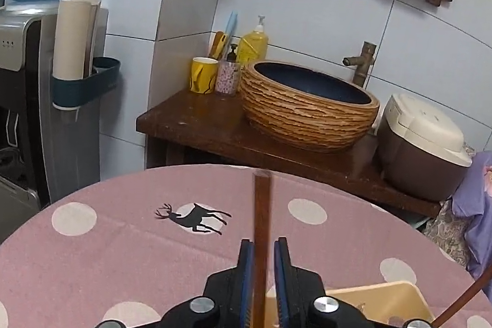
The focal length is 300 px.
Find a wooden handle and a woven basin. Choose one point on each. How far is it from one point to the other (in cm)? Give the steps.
Wooden handle: at (441, 320), depth ≈ 16.1 cm
Woven basin: at (308, 108), depth ≈ 63.9 cm
Difference in the image plane ≈ 24.0 cm
Depth difference = 63.9 - 16.1 = 47.8 cm
Total distance = √(difference in the image plane² + depth difference²) = √(24.0² + 47.8²) = 53.5 cm
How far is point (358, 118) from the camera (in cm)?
67.1
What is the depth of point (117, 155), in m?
0.825
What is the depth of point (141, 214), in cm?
41.1
